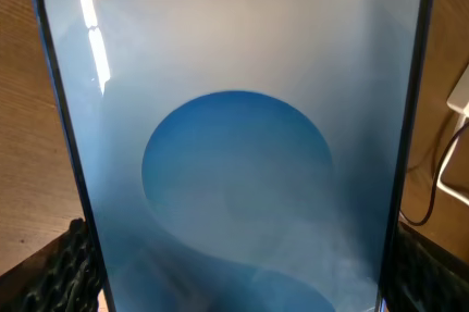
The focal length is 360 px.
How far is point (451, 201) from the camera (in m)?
0.56
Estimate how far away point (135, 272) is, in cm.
9.0
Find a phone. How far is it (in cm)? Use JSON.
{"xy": [234, 49], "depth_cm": 6.9}
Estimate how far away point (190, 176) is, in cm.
7.9
